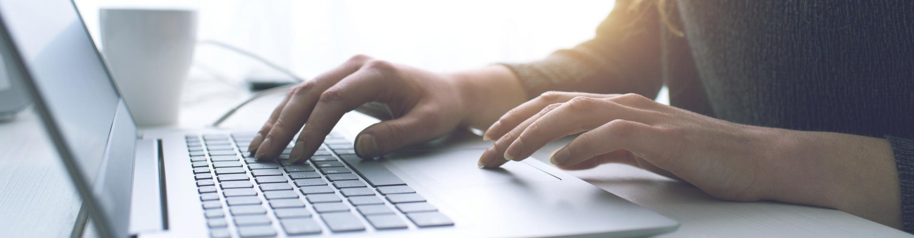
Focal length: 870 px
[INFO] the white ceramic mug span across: 3.4 in.
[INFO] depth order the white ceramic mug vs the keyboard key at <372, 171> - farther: The white ceramic mug.
